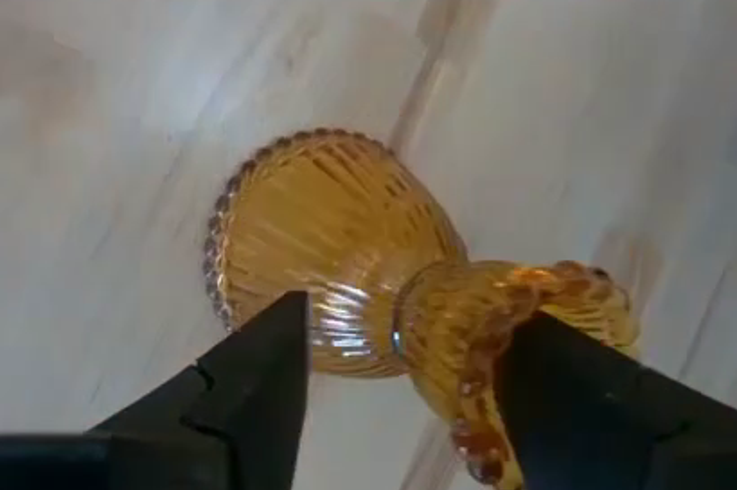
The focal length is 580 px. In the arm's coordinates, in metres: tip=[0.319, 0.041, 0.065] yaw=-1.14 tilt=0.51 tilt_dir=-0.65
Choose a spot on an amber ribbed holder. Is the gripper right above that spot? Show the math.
Amber ribbed holder: at (331, 227)
Going straight down, the gripper lands at: (400, 316)
Gap right in the image ≈ 0.000 m
Gap up in the image ≈ 0.013 m
Image right, in the arm's axes = (cos(yaw), sin(yaw)) = (cos(-1.14), sin(-1.14)) = (0.418, -0.909)
Image up, in the arm's axes = (-sin(yaw), cos(yaw)) = (0.909, 0.418)
Move = gap right * image right + gap up * image up = 0.000 * (0.418, -0.909) + 0.013 * (0.909, 0.418) = (0.012, 0.005) m
New position = tip + move = (0.319, 0.041) + (0.012, 0.005) = (0.331, 0.046) m
Distance to move = sqrt(0.012^2 + 0.005^2) = 0.013 m
Lined up (within 0.02 m)? 0.013 < 0.02, so yes
